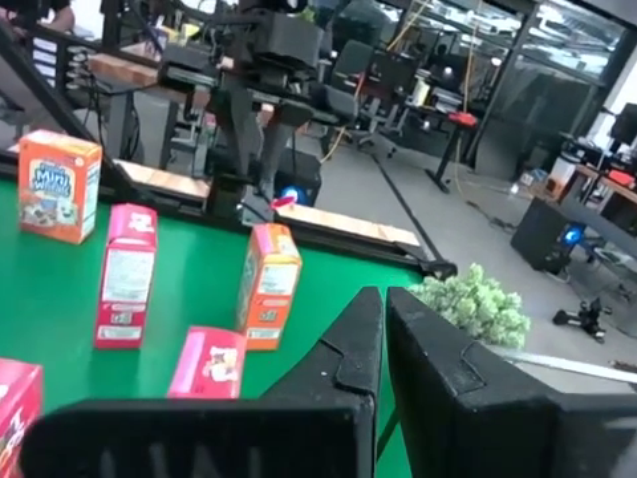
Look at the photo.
point [384, 186] depth estimate - 4.17 m
point [601, 104] distance from viewpoint - 4.61 m
point [105, 124] compared to point [493, 193], nearer - Point [105, 124]
spatial distance point [384, 186] to point [493, 174] - 1.58 m
shallower of point [512, 129] and point [35, 369] - Point [35, 369]
